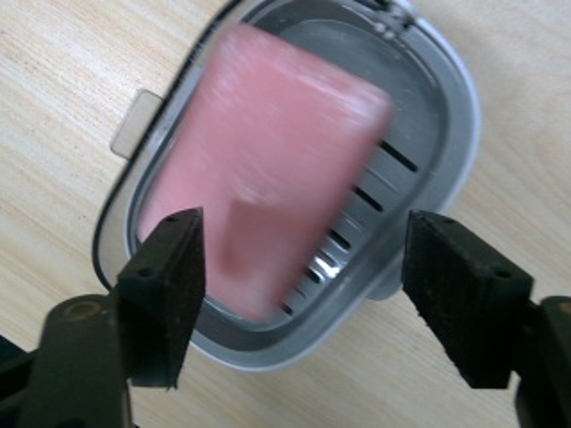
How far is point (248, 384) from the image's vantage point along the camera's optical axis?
0.668ft

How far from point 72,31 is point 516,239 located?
0.683ft

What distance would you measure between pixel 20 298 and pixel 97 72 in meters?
0.131

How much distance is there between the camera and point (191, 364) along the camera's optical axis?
0.205 meters

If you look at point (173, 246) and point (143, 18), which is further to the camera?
point (143, 18)

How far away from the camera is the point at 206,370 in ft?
0.670

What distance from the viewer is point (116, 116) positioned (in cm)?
17.0

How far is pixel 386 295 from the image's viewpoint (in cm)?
12.4

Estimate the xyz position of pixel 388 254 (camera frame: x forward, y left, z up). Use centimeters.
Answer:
(10.7, -2.8, -1.1)

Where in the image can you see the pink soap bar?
(279, 152)

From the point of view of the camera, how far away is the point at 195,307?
89 millimetres

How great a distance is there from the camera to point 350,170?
120mm

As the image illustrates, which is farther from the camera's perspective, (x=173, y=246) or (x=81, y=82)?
(x=81, y=82)

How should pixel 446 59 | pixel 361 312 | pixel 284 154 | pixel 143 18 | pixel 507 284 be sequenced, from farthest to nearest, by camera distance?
pixel 361 312 > pixel 143 18 > pixel 284 154 > pixel 446 59 > pixel 507 284

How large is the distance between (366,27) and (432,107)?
0.030 meters

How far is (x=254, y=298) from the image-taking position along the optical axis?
136mm

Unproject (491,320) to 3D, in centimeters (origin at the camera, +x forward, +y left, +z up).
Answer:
(7.1, -3.7, -1.9)

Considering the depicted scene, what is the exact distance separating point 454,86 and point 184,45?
0.110 meters
